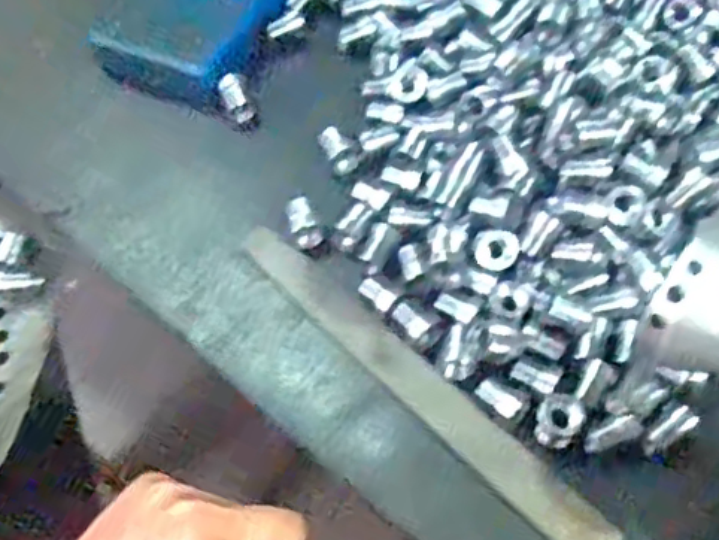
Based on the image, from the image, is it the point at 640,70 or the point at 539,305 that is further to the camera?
the point at 640,70

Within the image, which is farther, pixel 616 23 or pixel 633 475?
pixel 616 23

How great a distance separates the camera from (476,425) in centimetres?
41.0

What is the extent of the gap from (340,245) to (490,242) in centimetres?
8.5

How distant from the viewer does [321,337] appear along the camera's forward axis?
441 mm

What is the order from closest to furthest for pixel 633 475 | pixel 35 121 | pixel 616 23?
pixel 633 475 < pixel 616 23 < pixel 35 121

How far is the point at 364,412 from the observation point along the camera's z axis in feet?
1.375

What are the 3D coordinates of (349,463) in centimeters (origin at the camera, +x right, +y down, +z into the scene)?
(-0.4, 9.5, 40.8)

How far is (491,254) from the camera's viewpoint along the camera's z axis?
16.75 inches

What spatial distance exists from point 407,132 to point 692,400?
8.64 inches

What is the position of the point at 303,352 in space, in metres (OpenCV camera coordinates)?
(-0.029, 0.043, 0.439)

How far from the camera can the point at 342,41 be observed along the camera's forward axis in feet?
1.785

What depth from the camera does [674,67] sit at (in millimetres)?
478

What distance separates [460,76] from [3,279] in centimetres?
29.7

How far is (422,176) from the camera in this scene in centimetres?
46.7

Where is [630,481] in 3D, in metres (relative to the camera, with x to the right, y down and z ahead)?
(0.128, 0.099, 0.383)

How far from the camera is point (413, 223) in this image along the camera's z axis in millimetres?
453

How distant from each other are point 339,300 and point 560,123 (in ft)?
0.501

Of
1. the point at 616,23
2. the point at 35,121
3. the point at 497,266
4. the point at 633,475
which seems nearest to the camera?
the point at 633,475

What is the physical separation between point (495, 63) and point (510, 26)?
4.6 centimetres

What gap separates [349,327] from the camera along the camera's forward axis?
441 millimetres

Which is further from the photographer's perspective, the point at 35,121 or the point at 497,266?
the point at 35,121

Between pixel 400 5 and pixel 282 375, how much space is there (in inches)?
10.42
